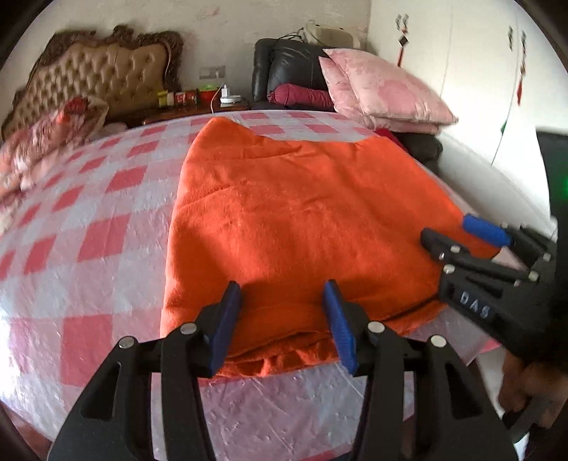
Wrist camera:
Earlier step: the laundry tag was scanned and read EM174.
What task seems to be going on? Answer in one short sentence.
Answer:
A piece of cloth on a bed is being folded or handled.
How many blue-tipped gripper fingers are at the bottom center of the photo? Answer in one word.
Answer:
Two
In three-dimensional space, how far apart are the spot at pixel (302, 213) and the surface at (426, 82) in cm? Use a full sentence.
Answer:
The Euclidean distance from the spot at pixel (302, 213) to the surface at (426, 82) measures 124.7 cm.
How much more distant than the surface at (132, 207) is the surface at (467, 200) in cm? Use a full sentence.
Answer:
The depth of the surface at (467, 200) exceeds that of the surface at (132, 207) by 54.3 cm.
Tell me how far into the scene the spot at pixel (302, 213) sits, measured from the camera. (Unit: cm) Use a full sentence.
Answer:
The distance from the camera to the spot at pixel (302, 213) is 15.9 cm.
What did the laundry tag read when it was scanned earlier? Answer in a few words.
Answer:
It read EM174.
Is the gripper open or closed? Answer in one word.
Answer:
Open
